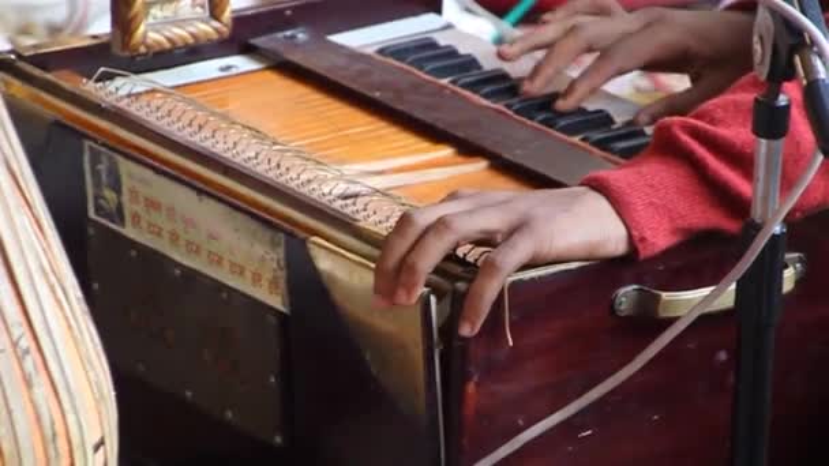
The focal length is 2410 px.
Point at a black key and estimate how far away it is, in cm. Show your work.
Position in the image: (582, 123)
Opposite edges: (550, 127), (612, 117)
Size in pixels = √((612 − 550)² + (127 − 117)²) = 63 px
Actual size ≈ 5.2 cm
Depth = focal length × actual size / size in pixels = 2410 × 5.2 / 63 = 198.9 cm
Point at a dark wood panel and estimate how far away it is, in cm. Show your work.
Position in the image: (439, 106)
Opposite edges: (257, 38), (608, 166)
Size in pixels = √((608 − 257)² + (166 − 38)²) = 374 px
Actual size ≈ 30.7 cm
Depth = focal length × actual size / size in pixels = 2410 × 30.7 / 374 = 197.8 cm
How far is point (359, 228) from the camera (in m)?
1.74
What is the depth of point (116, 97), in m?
1.97
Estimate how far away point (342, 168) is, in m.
1.88
